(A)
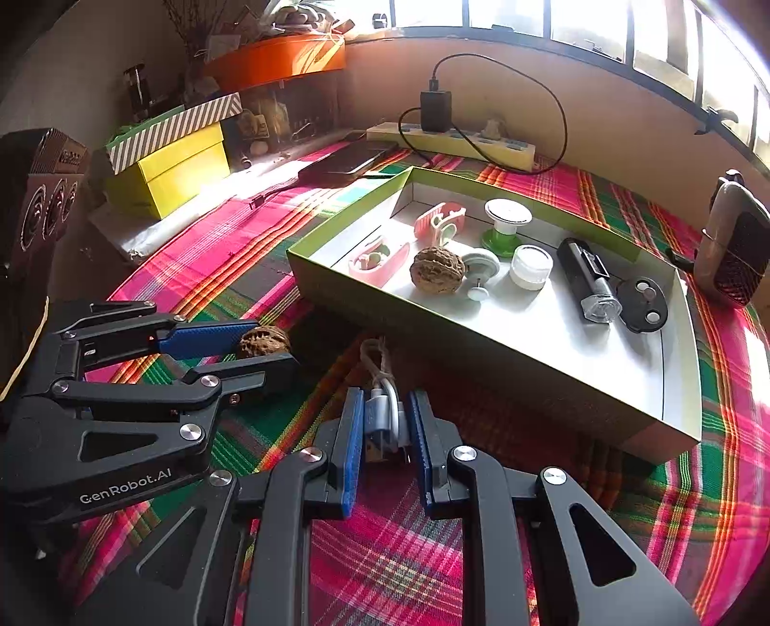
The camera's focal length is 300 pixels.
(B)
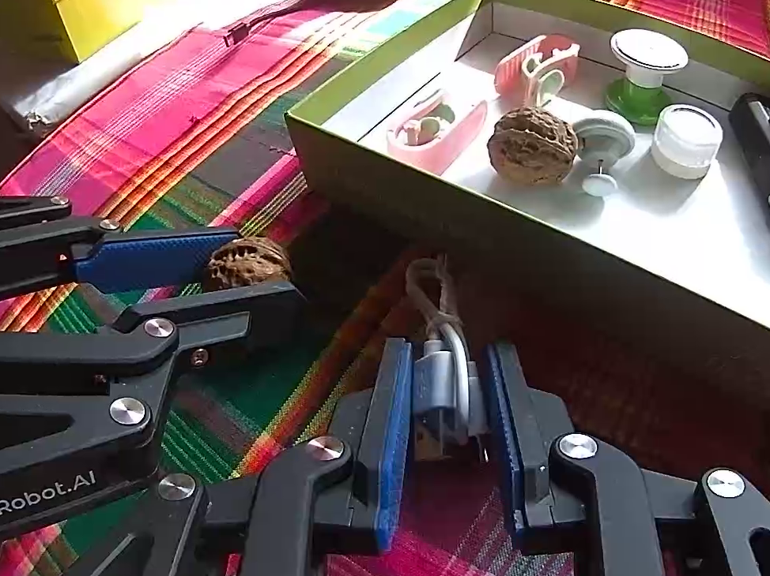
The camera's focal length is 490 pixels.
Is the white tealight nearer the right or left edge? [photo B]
Right.
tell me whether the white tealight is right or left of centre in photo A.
Right.
